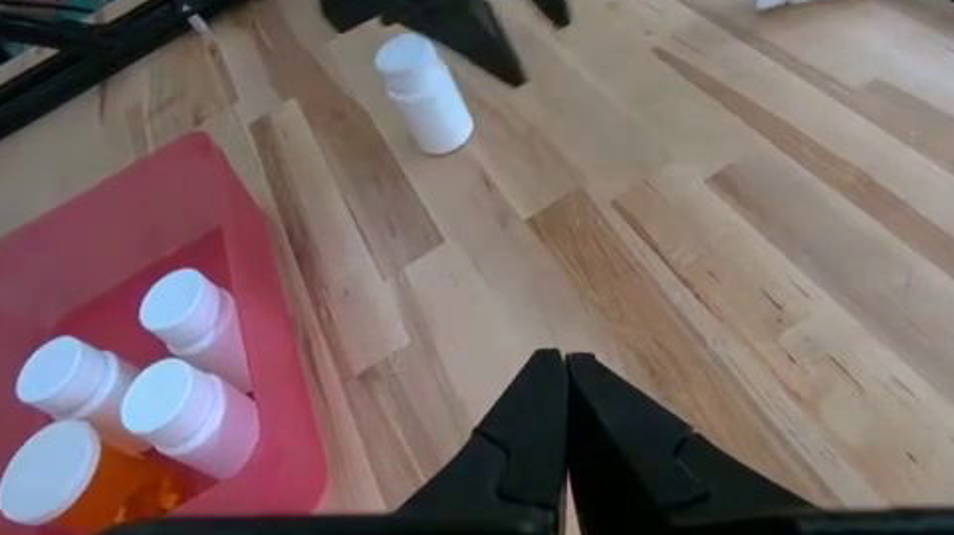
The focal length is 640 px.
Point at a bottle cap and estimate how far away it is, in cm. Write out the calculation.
Position in the image: (179, 306)
Opposite edges: (157, 333), (208, 281)
Apparent size = √((208 − 157)² + (333 − 281)²) = 73 px
True size ≈ 3.3 cm
Depth = focal length × true size ÷ apparent size = 640 × 3.3 ÷ 73 = 28.9 cm
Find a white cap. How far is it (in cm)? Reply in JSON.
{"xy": [48, 474], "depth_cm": 27.9}
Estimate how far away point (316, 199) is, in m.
0.44
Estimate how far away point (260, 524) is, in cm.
3.5
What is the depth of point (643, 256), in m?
0.33
